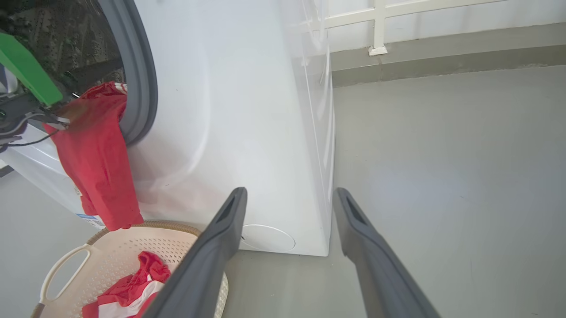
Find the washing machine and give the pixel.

248,110

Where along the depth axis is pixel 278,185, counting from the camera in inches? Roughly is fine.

10

